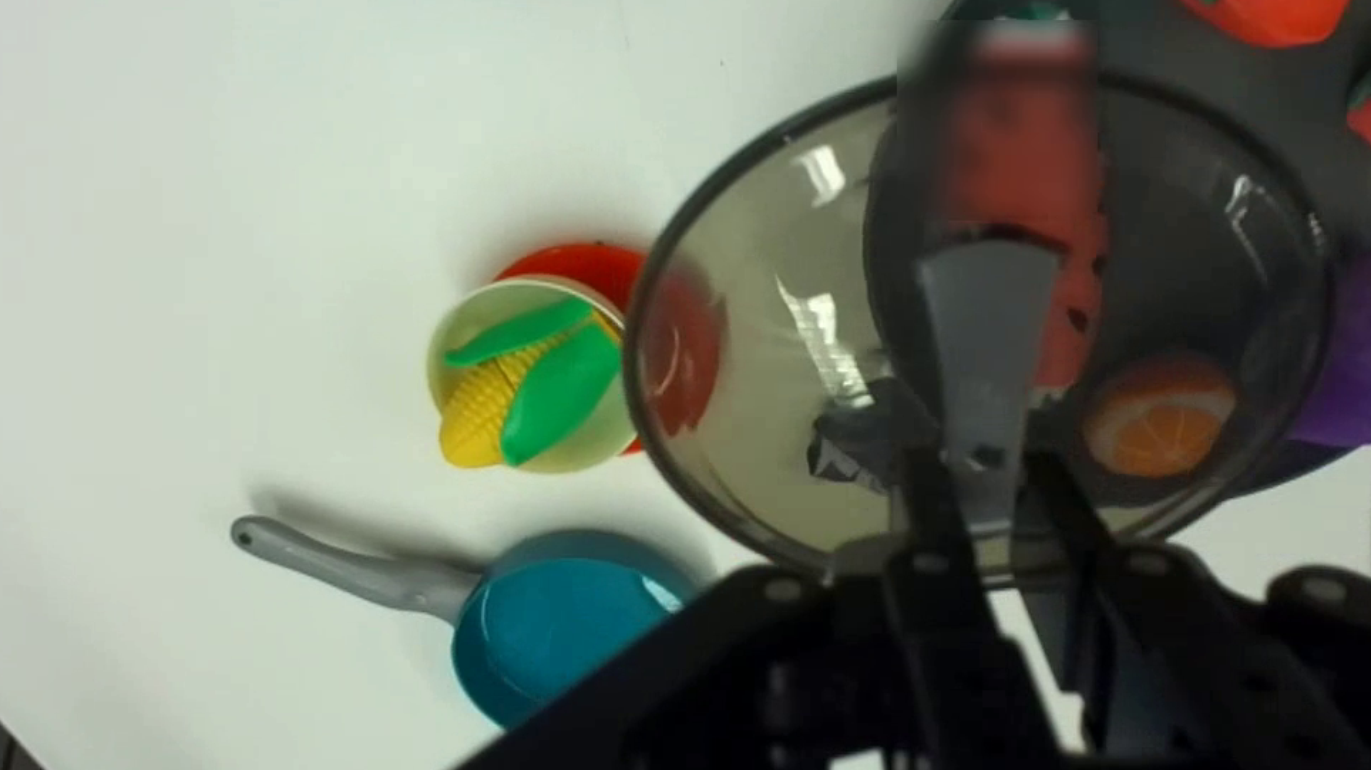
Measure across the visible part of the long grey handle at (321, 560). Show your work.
Actual size ≈ 10.0 cm
Edges: (231, 537), (467, 598)
Size in the image = √((467 - 231)² + (598 - 537)²) = 244 px
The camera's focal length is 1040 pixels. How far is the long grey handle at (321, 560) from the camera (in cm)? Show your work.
Distance from the camera = focal length × actual size / size in the image = 1040 × 10.0 / 244 = 42.6 cm
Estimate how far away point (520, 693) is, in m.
0.51
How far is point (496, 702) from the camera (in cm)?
49.5
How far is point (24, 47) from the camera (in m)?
0.36
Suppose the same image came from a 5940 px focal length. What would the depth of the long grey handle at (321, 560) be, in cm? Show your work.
Distance from the camera = focal length × actual size / size in the image = 5940 × 10.0 / 244 = 243.4 cm
